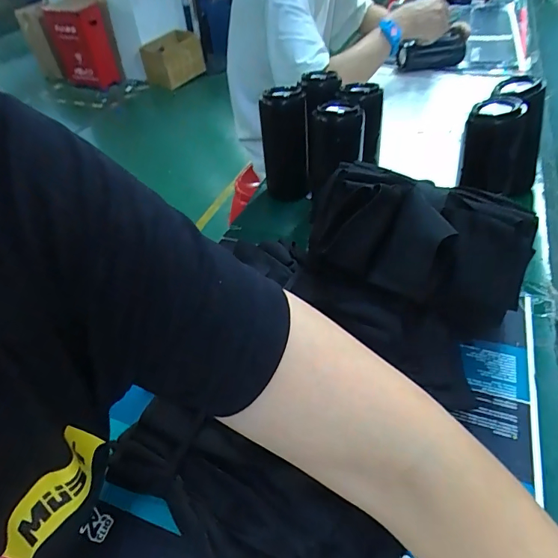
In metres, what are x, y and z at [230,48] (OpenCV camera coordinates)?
(-0.119, -0.563, 1.022)

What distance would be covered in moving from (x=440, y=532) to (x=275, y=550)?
0.110 m

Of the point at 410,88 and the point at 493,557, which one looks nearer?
the point at 493,557

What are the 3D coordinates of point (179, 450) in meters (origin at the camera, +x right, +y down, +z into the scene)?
(-0.074, 0.128, 0.312)

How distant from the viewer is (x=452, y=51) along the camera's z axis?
2.656 ft

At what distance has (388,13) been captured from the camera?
759 millimetres

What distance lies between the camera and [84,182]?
6.37 inches

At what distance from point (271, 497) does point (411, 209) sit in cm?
23.7

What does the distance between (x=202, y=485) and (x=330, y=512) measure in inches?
3.67

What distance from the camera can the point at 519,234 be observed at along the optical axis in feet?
0.996

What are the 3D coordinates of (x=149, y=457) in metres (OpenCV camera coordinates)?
(-0.096, 0.133, 0.313)

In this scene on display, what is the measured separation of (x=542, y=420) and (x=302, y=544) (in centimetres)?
23.3

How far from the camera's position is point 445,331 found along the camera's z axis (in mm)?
364

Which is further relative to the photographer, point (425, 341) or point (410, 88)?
point (410, 88)

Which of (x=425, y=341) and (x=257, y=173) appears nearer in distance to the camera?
(x=425, y=341)

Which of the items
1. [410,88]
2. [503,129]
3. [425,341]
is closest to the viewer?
[425,341]

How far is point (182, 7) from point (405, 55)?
1863 mm

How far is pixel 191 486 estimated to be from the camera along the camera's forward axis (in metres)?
0.298

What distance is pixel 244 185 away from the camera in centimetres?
110.7

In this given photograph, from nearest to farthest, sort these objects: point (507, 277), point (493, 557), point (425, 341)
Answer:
point (493, 557), point (507, 277), point (425, 341)

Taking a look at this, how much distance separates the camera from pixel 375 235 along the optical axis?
343 millimetres

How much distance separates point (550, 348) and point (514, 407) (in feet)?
0.262

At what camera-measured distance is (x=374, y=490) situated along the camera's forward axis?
0.711ft
